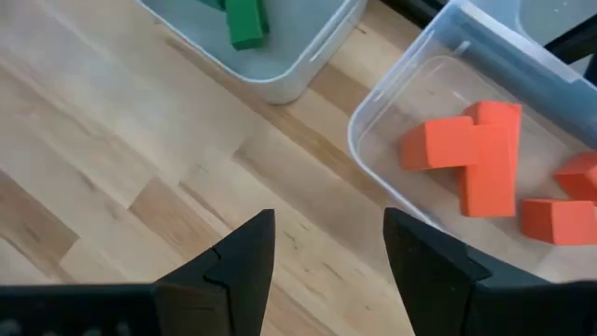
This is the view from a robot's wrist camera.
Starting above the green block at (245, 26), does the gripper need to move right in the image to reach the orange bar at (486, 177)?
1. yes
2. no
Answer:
1
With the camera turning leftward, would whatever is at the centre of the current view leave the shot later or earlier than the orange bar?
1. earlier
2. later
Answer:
2
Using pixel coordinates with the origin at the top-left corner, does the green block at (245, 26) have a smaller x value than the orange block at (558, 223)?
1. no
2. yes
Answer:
2
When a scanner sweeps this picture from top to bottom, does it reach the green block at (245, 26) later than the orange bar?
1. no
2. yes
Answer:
1
